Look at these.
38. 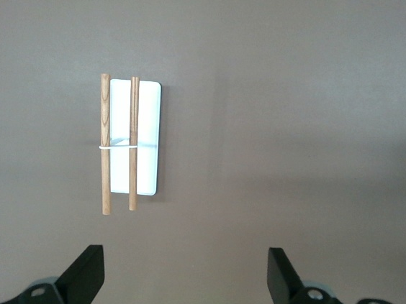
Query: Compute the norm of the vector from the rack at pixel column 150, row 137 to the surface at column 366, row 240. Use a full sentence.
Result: A straight line from the rack at pixel column 150, row 137 to the surface at column 366, row 240 would be 52.4 centimetres long.
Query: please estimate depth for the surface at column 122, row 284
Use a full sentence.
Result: The image puts the surface at column 122, row 284 at a depth of 64.7 centimetres.
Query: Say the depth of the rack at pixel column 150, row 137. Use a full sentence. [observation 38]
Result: The distance between the lens and the rack at pixel column 150, row 137 is 58.5 centimetres.
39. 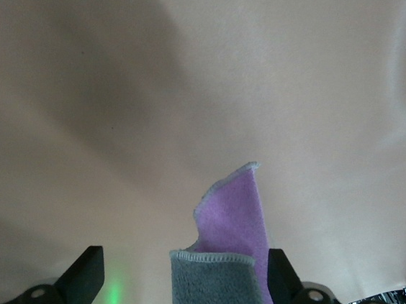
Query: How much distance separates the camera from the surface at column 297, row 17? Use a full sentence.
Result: The camera's distance to the surface at column 297, row 17 comes out to 33.5 centimetres.
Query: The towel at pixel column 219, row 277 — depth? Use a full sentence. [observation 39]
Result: The range from the camera to the towel at pixel column 219, row 277 is 17.2 centimetres.
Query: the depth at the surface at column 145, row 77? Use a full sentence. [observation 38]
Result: The image puts the surface at column 145, row 77 at a depth of 57.3 centimetres.
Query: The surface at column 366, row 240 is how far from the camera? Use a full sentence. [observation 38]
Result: Looking through the camera, the surface at column 366, row 240 is about 60.9 centimetres away.
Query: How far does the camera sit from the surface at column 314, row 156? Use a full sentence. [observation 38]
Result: From the lens, the surface at column 314, row 156 is about 58.5 centimetres away.
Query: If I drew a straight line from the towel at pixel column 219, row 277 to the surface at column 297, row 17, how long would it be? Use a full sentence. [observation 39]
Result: distance from the towel at pixel column 219, row 277 to the surface at column 297, row 17 is roughly 30.7 centimetres
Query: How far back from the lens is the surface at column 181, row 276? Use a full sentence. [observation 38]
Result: Relative to the camera, the surface at column 181, row 276 sits at a depth of 63.8 centimetres.
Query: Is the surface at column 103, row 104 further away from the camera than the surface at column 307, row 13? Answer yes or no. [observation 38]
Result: No
